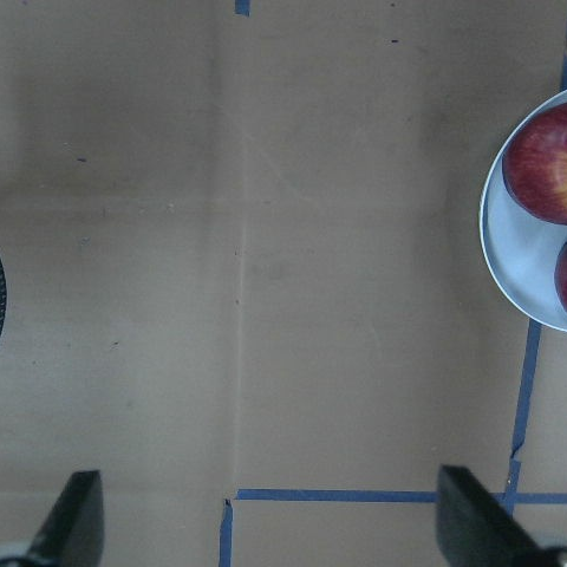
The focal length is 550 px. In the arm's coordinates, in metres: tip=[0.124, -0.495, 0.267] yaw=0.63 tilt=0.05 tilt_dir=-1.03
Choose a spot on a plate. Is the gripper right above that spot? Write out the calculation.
Plate: at (521, 245)
Where the gripper would land: (243, 311)
Error right in the picture ≈ 0.210 m
Error up in the picture ≈ 0.049 m
Picture right, in the arm's axes = (cos(yaw), sin(yaw)) = (cos(0.63), sin(0.63)) = (0.808, 0.589)
Picture up, in the arm's axes = (-sin(yaw), cos(yaw)) = (-0.589, 0.808)
Move = error right * picture right + error up * picture up = 0.210 * (0.808, 0.589) + 0.049 * (-0.589, 0.808) = (0.141, 0.163) m
Target = tip + move = (0.124, -0.495) + (0.141, 0.163) = (0.265, -0.332) m
Length of the move = sqrt(0.141^2 + 0.163^2) = 0.216 m
Lined up (within 0.02 m)? 0.216 >= 0.02, so no
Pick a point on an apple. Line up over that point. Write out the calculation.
Apple: at (552, 158)
Where the gripper would land: (243, 311)
Error right in the picture ≈ 0.190 m
Error up in the picture ≈ 0.108 m
Picture right, in the arm's axes = (cos(yaw), sin(yaw)) = (cos(0.63), sin(0.63)) = (0.808, 0.589)
Picture up, in the arm's axes = (-sin(yaw), cos(yaw)) = (-0.589, 0.808)
Move = error right * picture right + error up * picture up = 0.190 * (0.808, 0.589) + 0.108 * (-0.589, 0.808) = (0.090, 0.199) m
Target = tip + move = (0.124, -0.495) + (0.090, 0.199) = (0.214, -0.296) m
Length of the move = sqrt(0.090^2 + 0.199^2) = 0.218 m
Lined up to begin with (within 0.02 m)? 0.218 >= 0.02, so no
